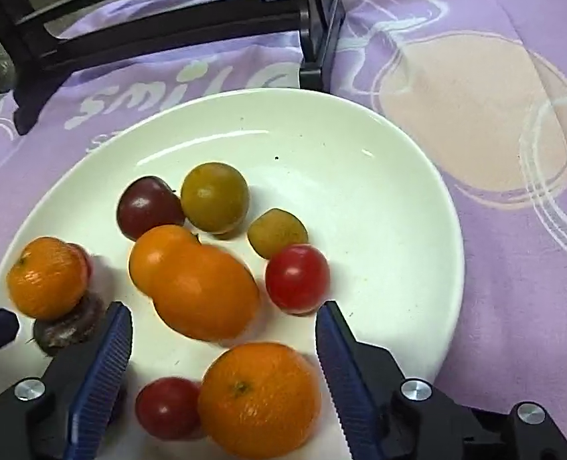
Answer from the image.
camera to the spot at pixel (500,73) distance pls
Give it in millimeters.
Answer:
Its depth is about 246 mm.
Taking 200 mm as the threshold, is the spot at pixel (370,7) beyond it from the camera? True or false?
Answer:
true
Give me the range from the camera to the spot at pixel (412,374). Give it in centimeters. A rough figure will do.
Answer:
14 cm.
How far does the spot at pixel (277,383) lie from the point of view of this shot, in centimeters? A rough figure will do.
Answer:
Looks like 13 cm.
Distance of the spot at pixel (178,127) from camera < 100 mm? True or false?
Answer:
false
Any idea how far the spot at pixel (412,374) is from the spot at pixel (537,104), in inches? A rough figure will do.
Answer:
Close to 8 in.
